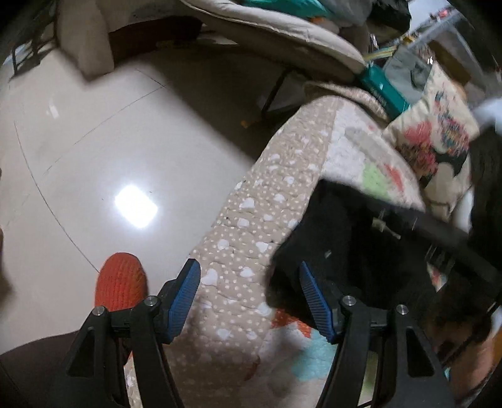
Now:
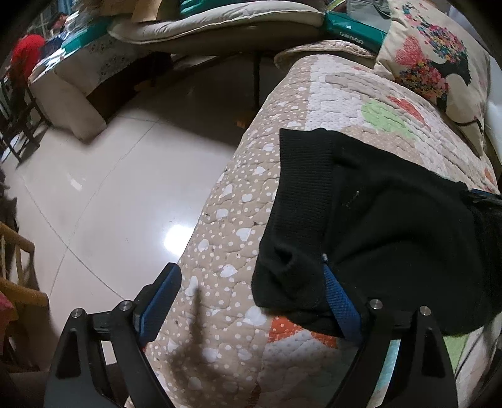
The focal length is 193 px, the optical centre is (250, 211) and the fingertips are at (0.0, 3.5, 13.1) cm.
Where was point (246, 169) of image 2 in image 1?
[268, 191]
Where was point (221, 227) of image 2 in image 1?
[241, 234]
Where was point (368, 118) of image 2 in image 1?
[364, 182]
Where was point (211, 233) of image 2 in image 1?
[231, 236]
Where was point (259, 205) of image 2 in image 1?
[276, 227]
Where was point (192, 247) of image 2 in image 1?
[209, 243]
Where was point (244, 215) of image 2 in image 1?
[264, 231]
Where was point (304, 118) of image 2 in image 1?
[321, 165]
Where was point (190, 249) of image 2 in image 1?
[207, 243]
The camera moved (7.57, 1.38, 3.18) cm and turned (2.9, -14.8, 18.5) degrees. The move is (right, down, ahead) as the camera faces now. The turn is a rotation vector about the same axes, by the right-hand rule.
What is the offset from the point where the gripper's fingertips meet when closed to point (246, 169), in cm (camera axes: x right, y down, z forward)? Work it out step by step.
Match in image 1: (268, 191)
Lens distortion: small
Without the rotation = (268, 191) rotated by (-2.9, 14.8, -18.5) degrees = (313, 187)
Parallax in x = 313 - 246 = 67 px
Pixels from centre = 313 - 250 = 63 px
Depth = (focal length * move right - pixels from centre * move ahead) / parallax = (193 * 7.57 - 63 * 3.18) / 67 = (1461.01 - 200.34) / 67 = 1260.67 / 67 = 18.8 cm
Right of the camera = (x - centre x) * depth / focal length = (246 - 250) * 18.8 / 193 = -0.4 cm
Down from the camera = (y - centre y) * depth / focal length = (169 - 211) * 18.8 / 193 = -4.1 cm
From the fingertips = (right, down, depth) - fingertips = (-0.4, -4.1, 18.8) - (0.0, 3.5, 13.1) = (-0.4, -7.6, 5.7) cm
Between the fingers? no
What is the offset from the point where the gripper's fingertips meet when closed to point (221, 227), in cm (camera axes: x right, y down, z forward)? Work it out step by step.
Match in image 1: (241, 234)
Lens distortion: small
Without the rotation = (241, 234) rotated by (-2.9, 14.8, -18.5) degrees = (300, 238)
Parallax in x = 300 - 221 = 79 px
Pixels from centre = 300 - 250 = 50 px
Depth = (focal length * move right - pixels from centre * move ahead) / parallax = (193 * 7.57 - 50 * 3.18) / 79 = (1461.01 - 159) / 79 = 1302.01 / 79 = 16.5 cm
Right of the camera = (x - centre x) * depth / focal length = (221 - 250) * 16.5 / 193 = -2.5 cm
Down from the camera = (y - centre y) * depth / focal length = (227 - 211) * 16.5 / 193 = 1.4 cm
From the fingertips = (right, down, depth) - fingertips = (-2.5, 1.4, 16.5) - (0.0, 3.5, 13.1) = (-2.5, -2.1, 3.4) cm
Between the fingers? no
